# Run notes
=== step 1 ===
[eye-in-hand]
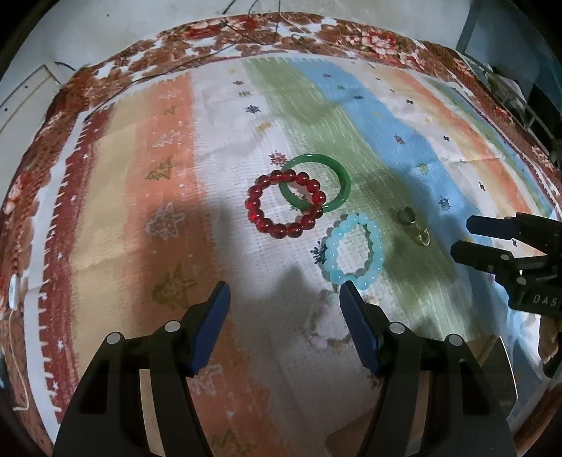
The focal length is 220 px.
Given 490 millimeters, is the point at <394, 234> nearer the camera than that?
Yes

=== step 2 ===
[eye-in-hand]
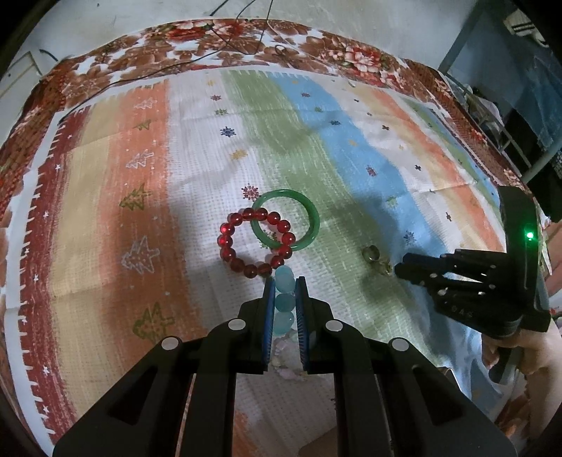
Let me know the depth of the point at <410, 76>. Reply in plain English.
About 687 millimeters from the camera.

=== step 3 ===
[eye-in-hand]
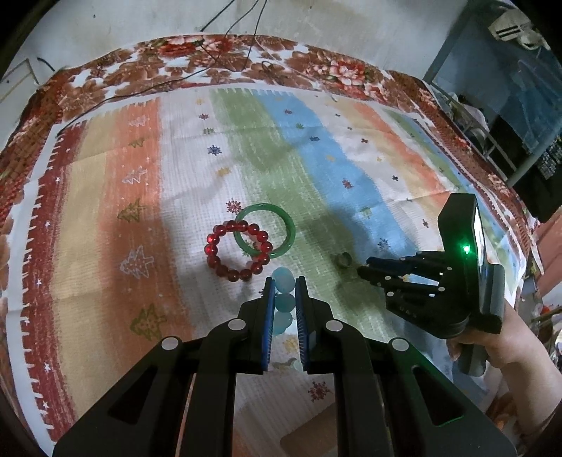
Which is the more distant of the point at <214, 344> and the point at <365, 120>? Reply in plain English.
Looks like the point at <365, 120>.

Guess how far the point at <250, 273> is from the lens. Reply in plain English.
Depth: 228 millimeters.

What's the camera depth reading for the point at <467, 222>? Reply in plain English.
108 millimeters from the camera.

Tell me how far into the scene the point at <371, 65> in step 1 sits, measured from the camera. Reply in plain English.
The point at <371, 65> in step 1 sits about 450 millimeters away.

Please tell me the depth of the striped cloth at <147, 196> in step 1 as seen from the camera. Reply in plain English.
That's 197 millimeters.

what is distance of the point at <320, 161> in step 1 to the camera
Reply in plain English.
236 millimeters or so.

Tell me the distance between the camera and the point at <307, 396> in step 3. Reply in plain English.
The point at <307, 396> in step 3 sits about 170 millimeters away.

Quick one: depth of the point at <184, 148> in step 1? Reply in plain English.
That's 232 millimeters.

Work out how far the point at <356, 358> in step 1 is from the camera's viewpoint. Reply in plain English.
It's roughly 142 millimeters from the lens.

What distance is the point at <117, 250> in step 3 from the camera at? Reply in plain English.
It's roughly 192 millimeters from the lens.

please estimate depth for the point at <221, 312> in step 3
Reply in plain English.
About 198 millimeters from the camera.

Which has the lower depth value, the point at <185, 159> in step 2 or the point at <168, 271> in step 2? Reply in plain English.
The point at <168, 271> in step 2 is in front.

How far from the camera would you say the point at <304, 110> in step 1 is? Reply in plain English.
Estimated at 286 millimeters.

